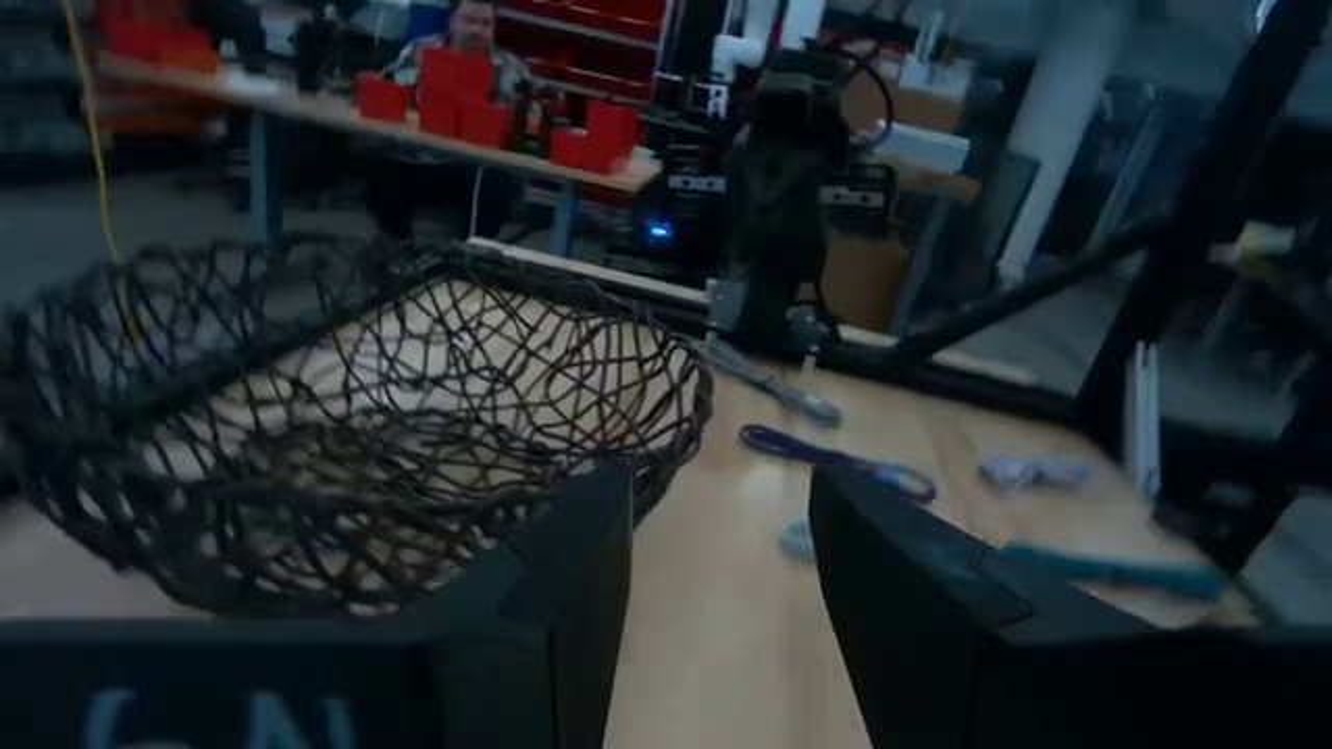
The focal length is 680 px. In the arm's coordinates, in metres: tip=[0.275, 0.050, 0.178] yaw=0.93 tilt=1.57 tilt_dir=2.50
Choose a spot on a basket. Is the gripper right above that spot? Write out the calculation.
Basket: at (306, 408)
Going straight down, the gripper lands: below the picture
Error right in the picture ≈ -0.226 m
Error up in the picture ≈ 0.320 m
Picture right, in the arm's axes = (cos(yaw), sin(yaw)) = (cos(0.93), sin(0.93)) = (0.598, 0.802)
Picture up, in the arm's axes = (-sin(yaw), cos(yaw)) = (-0.802, 0.598)
Move = error right · picture right + error up · picture up = -0.226 · (0.598, 0.802) + 0.320 · (-0.802, 0.598) = (-0.392, 0.010) m
Target = tip + move = (0.275, 0.050) + (-0.392, 0.010) = (-0.117, 0.060) m
Length of the move = √((-0.392)² + 0.010²) = 0.392 m
Lined up (within 0.02 m)? 0.392 ≥ 0.02, so no
